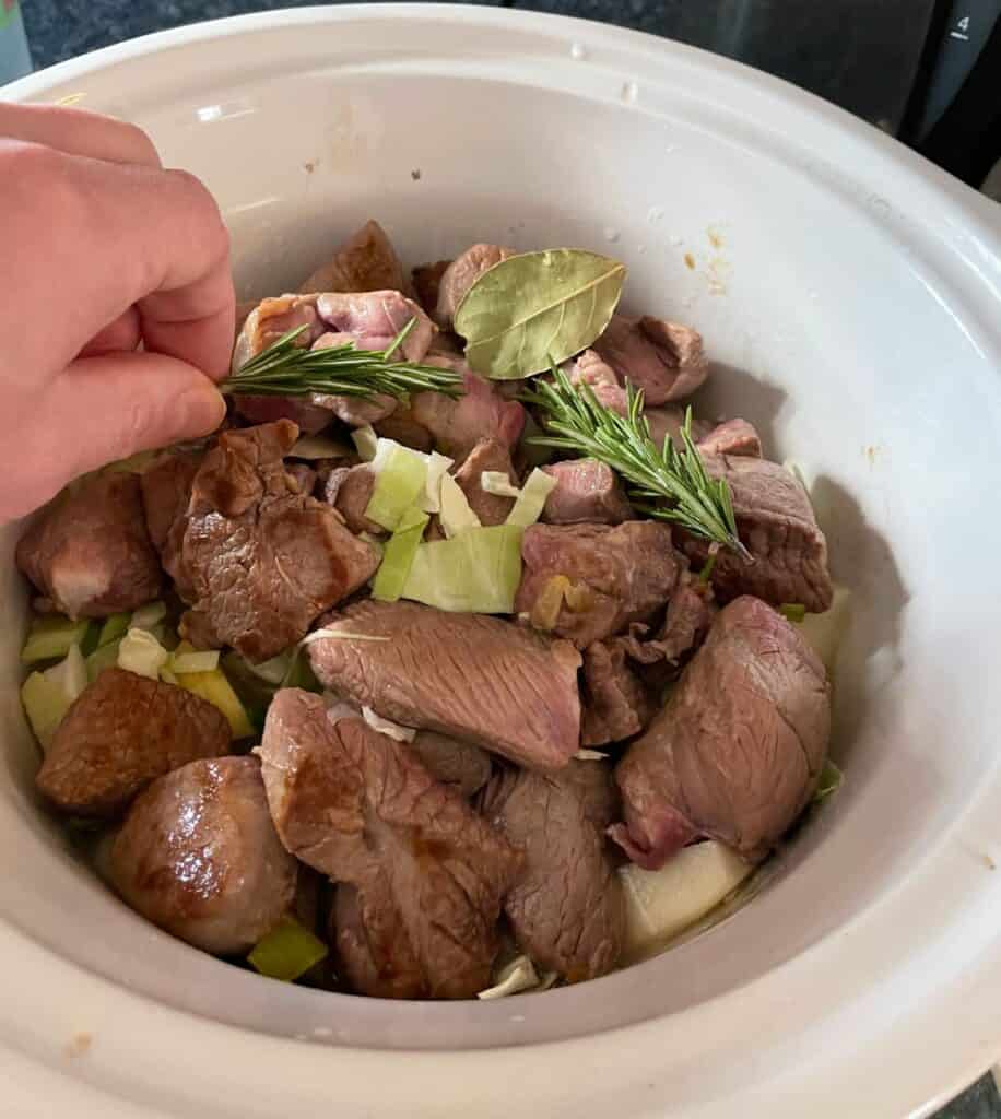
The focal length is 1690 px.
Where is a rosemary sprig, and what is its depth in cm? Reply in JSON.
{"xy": [336, 370], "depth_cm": 47.7}
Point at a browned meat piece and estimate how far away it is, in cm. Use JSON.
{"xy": [388, 851], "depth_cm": 41.6}
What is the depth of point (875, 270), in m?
0.484
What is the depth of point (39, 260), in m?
0.339
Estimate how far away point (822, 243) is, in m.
0.498
